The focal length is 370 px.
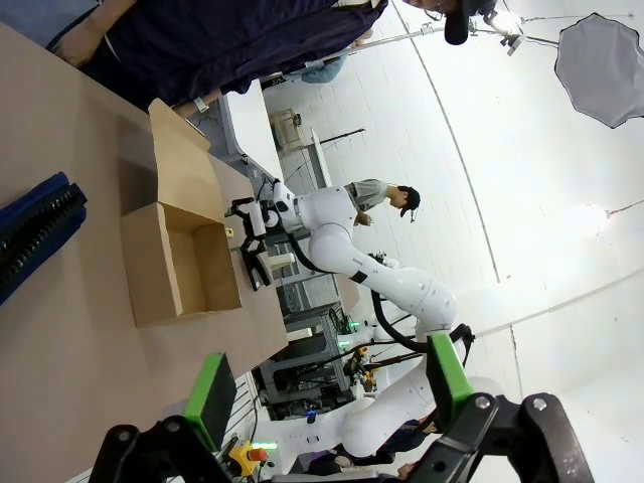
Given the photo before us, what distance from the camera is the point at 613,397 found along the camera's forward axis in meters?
2.899

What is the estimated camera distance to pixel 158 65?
0.641 meters

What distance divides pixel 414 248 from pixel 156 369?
3.860m

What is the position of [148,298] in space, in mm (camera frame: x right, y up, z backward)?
(-269, -79, -514)

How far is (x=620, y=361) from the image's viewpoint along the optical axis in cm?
327.7

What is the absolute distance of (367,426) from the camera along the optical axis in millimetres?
881

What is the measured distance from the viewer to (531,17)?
11.587ft

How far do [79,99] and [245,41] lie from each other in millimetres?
353

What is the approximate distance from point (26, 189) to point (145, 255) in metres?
0.217

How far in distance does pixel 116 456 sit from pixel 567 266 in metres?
4.596

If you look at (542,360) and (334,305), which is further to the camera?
(542,360)

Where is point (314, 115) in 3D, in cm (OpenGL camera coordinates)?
(-11.2, 171.9, -454.3)

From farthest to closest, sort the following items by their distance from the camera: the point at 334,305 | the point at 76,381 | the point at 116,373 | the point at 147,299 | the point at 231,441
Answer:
the point at 334,305, the point at 231,441, the point at 147,299, the point at 116,373, the point at 76,381

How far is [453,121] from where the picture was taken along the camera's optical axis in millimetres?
4095

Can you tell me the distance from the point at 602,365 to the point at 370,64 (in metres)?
4.881

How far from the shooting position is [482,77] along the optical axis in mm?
4009

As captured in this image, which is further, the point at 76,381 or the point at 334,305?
the point at 334,305

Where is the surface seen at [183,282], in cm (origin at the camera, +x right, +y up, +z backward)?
(-27.8, -7.0, -69.1)

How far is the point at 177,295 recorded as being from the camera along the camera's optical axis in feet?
1.688

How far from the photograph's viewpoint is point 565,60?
1.463 m

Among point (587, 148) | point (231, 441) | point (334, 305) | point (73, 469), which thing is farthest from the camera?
point (587, 148)

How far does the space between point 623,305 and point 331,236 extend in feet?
14.738

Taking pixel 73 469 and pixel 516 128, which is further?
pixel 516 128
